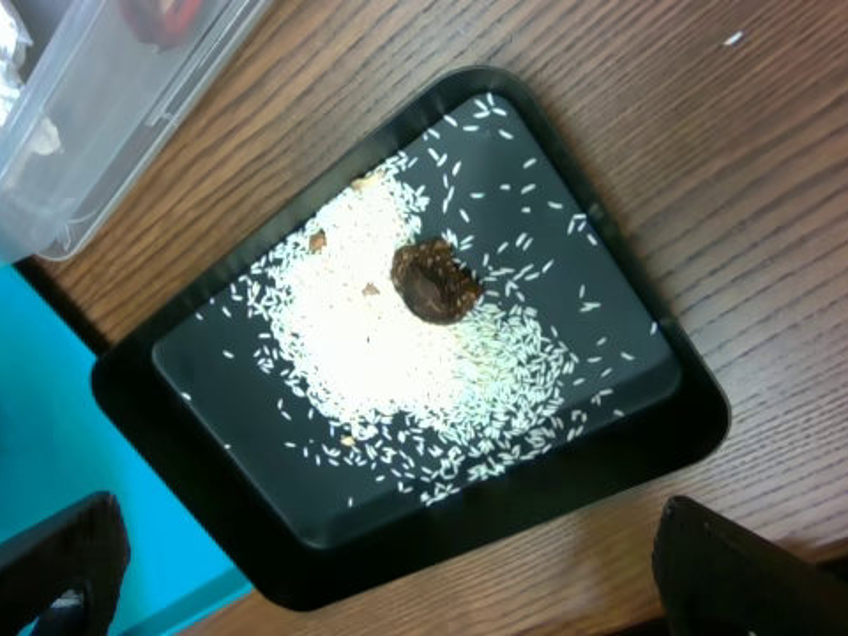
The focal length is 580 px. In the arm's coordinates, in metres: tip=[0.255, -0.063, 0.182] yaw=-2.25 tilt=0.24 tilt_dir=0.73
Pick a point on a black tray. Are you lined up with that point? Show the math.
Black tray: pixel (315, 548)
Going straight down, the gripper lands at: (485, 241)
Offset right in the image ≈ -0.092 m
Offset up in the image ≈ -0.205 m
Image right, in the arm's axes = (cos(yaw), sin(yaw)) = (cos(-2.25), sin(-2.25)) = (-0.628, -0.778)
Image up, in the arm's axes = (-sin(yaw), cos(yaw)) = (0.778, -0.628)
Move = offset right · image right + offset up · image up = -0.092 · (-0.628, -0.778) + (-0.205) · (0.778, -0.628) = (-0.102, 0.200) m
Goal = tip + move = (0.255, -0.063) + (-0.102, 0.200) = (0.153, 0.137) m
Distance to move = √((-0.102)² + 0.200²) = 0.225 m
Lined up (within 0.02 m)? 0.225 ≥ 0.02, so no
